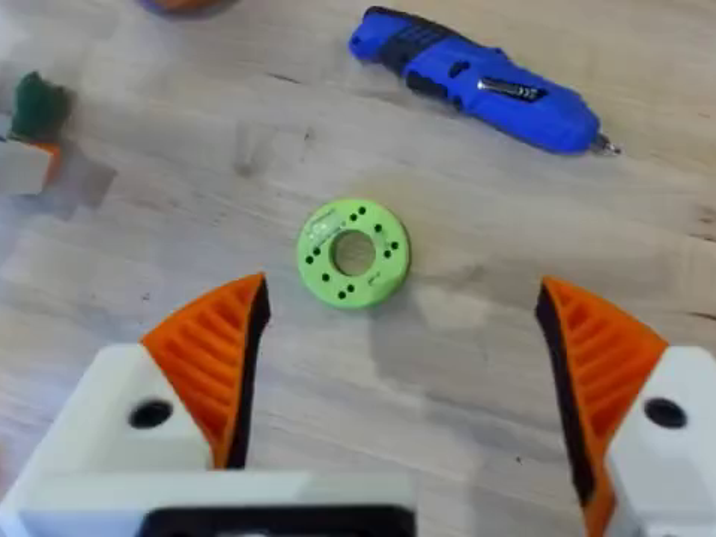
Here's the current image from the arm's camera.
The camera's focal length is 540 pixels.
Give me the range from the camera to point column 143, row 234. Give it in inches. The camera is 19.1 inches from point column 143, row 234.
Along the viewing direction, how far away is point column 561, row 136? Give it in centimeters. I'd estimate 39.7 centimeters.
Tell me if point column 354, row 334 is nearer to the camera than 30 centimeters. No.
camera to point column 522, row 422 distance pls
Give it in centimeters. 43.9 centimeters or so.
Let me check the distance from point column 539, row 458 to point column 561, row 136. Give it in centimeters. About 25.9 centimeters.
